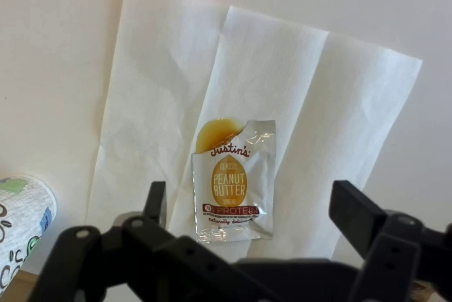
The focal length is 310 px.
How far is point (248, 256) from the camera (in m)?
0.300
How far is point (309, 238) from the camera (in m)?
0.288
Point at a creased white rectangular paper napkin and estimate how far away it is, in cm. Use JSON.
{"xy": [364, 79], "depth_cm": 24.2}
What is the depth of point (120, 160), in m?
0.277
